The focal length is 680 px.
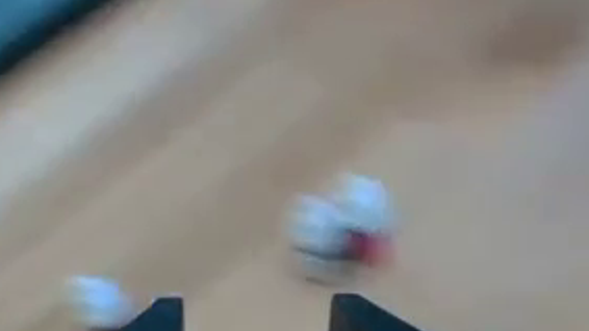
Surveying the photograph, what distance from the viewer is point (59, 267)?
1.098 feet

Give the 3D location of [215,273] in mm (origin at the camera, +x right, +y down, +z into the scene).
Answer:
(-39, 53, 324)

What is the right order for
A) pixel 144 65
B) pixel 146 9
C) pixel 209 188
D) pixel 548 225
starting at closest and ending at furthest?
pixel 548 225 < pixel 209 188 < pixel 144 65 < pixel 146 9

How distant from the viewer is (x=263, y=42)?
0.450m

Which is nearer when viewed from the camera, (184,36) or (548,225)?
(548,225)

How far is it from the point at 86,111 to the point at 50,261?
0.388ft

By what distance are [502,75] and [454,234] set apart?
118 mm

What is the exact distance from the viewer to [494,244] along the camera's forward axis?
323mm

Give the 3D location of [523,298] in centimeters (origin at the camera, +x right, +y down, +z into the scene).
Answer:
(9.5, 5.7, 30.3)

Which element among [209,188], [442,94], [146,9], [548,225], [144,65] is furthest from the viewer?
[146,9]

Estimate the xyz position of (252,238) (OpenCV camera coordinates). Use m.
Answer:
(-0.022, 0.036, 0.337)

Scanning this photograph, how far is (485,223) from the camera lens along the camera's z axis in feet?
1.089

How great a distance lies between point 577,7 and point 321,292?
0.248m

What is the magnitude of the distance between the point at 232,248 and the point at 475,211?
0.383ft

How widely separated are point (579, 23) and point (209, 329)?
0.925 ft

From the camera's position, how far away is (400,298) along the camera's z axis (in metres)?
0.307

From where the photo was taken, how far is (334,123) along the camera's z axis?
389 mm

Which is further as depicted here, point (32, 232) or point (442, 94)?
point (442, 94)

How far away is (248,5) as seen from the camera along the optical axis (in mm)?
483

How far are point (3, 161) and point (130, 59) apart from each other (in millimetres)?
112

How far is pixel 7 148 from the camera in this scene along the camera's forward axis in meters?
0.403

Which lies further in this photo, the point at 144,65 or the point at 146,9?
the point at 146,9

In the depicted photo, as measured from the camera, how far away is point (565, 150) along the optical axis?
35.9 cm
